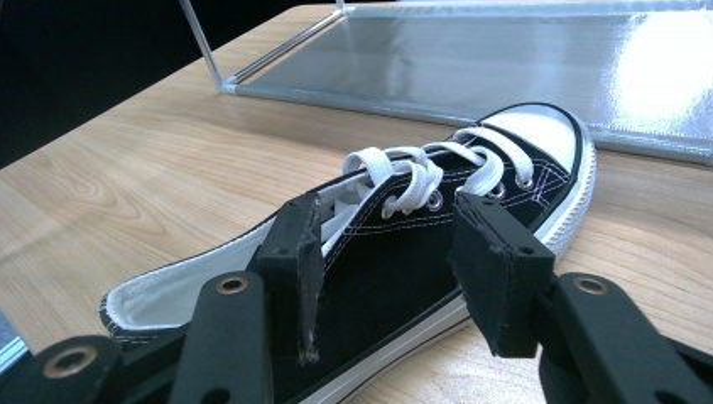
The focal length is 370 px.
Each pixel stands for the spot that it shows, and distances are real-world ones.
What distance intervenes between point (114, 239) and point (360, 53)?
322 mm

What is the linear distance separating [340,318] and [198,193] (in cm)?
20.8

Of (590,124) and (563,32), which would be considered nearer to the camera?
(590,124)

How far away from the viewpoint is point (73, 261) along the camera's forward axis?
0.882 ft

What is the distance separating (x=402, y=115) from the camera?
32.0cm

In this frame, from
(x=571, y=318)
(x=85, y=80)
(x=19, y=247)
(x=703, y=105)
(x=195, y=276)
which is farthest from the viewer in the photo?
(x=85, y=80)

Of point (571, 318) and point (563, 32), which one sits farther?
point (563, 32)

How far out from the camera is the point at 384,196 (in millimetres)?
138

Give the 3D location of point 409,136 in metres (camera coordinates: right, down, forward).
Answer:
(0.043, -0.054, 0.300)

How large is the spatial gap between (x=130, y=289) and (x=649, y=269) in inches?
8.93

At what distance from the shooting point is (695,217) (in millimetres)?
193

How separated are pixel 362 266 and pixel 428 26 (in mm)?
409

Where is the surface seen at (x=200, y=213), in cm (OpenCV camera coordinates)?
(-11.9, 0.9, 27.9)

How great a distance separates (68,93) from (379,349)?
1.02m

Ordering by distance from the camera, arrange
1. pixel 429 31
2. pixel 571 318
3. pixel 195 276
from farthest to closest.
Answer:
pixel 429 31, pixel 195 276, pixel 571 318

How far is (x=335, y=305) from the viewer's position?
13.9cm

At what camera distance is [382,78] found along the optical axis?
0.38 meters

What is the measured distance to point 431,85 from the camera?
347 mm

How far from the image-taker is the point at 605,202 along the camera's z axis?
21.1cm

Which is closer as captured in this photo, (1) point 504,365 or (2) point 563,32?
(1) point 504,365

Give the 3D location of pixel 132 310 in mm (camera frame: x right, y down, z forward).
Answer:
(-78, 38, 127)

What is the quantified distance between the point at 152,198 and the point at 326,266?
235 mm

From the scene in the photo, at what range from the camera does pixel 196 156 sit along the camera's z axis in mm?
343
